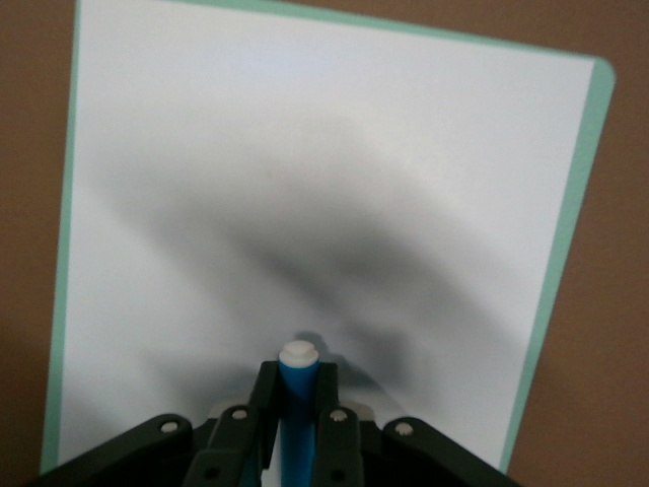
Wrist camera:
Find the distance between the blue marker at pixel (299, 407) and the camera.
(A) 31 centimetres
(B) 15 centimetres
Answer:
B
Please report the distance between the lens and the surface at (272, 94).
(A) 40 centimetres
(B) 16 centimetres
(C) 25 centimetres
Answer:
B
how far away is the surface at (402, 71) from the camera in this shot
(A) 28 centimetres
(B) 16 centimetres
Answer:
B
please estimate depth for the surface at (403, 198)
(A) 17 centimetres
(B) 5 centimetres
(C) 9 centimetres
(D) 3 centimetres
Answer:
A
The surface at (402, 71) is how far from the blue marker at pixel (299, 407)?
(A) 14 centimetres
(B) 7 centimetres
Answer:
A
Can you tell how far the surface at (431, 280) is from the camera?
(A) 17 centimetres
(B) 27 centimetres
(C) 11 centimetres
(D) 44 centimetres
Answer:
A
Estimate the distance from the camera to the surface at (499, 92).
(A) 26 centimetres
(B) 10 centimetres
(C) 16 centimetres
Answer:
C
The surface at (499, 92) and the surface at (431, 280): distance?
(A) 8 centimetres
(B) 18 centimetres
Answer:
A
